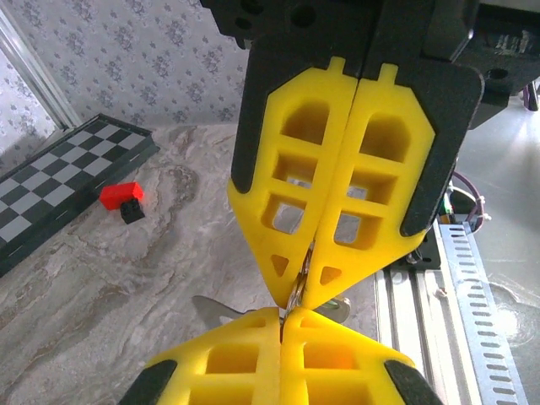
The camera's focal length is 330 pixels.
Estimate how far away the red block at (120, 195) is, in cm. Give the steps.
Real span ≈ 7.0 cm
Endpoints: (100, 199), (143, 192)
Span in pixels = √((143 − 100)² + (199 − 192)²) = 44 px
Depth = focal length × real span ÷ span in pixels = 330 × 7.0 ÷ 44 = 52.5 cm
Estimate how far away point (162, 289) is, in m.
0.444
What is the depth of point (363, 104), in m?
0.076
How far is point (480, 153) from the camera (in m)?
0.536
